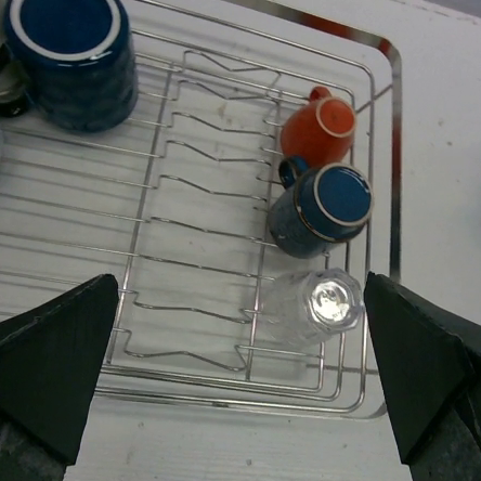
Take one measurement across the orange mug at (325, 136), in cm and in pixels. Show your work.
Physical span ≈ 5.8 cm
Endpoints: (294, 114), (347, 151)
Span in pixels = √((347 - 294)² + (151 - 114)²) = 65 px
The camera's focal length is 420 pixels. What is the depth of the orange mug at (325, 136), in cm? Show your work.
Distance from the camera = focal length × physical span / span in pixels = 420 × 5.8 / 65 = 37.5 cm
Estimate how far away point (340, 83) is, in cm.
47.4
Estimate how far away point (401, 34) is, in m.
0.522
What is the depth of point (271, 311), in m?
0.349
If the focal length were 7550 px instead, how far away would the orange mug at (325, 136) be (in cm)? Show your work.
Distance from the camera = focal length × physical span / span in pixels = 7550 × 5.8 / 65 = 673.7 cm
